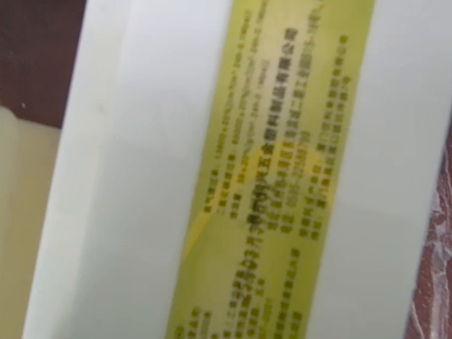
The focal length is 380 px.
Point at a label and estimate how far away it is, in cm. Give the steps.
Position in the image: (302, 6)
Endpoints: (187, 229), (321, 256)
Apparent span = √((321 - 187)² + (256 - 229)²) = 137 px
Physical span ≈ 3.0 cm
Distance from the camera = focal length × physical span / apparent span = 380 × 3.0 / 137 = 8.3 cm
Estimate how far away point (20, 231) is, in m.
0.120
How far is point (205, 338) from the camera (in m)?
0.084
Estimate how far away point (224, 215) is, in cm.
8.4
